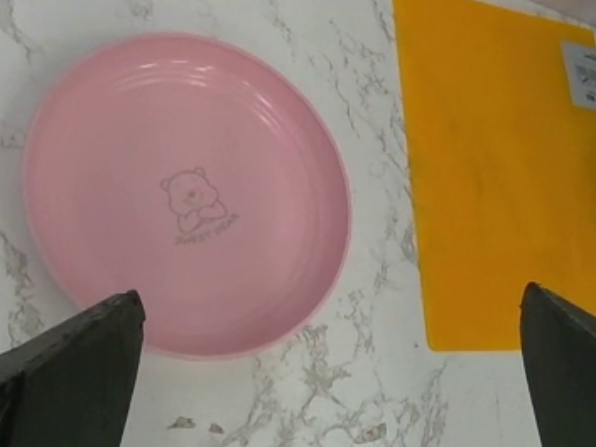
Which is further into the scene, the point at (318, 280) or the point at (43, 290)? the point at (318, 280)
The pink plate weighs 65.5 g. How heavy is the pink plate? 65.5 g
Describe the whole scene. A round pink plate with a small bear drawing sits on the left of a white surface with grey marbling. A flat orange sheet lies on the right, with a small grey patch near its upper right. Two dark gripper fingers reach in from the bottom corners.
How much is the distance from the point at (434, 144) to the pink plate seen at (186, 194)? 0.213 metres
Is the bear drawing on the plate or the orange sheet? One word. Plate
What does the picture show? A pink plate with a bear drawing and an orange sheet lie on a white marbled surface, with dark gripper fingers at the bottom corners.
